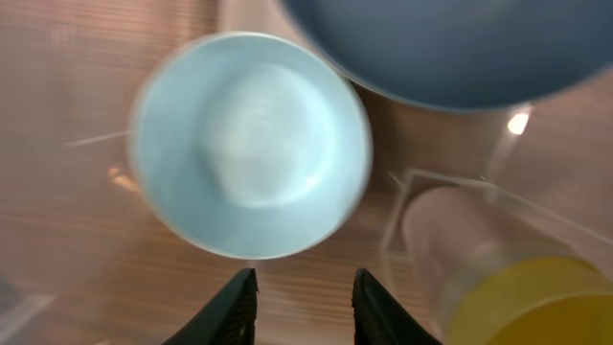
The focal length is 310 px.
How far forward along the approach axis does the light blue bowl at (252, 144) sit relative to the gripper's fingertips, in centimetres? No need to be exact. 12 cm
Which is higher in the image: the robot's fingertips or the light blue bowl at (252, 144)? The light blue bowl at (252, 144)
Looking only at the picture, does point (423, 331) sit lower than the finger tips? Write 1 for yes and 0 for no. 1
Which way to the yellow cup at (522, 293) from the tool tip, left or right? Right
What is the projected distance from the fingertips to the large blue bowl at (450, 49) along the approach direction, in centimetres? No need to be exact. 12 cm
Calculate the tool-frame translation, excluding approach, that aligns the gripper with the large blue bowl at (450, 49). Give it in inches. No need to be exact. 3 in right / 2 in up
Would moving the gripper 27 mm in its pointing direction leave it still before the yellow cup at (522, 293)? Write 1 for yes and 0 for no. 0
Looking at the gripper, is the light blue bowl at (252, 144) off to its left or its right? Left
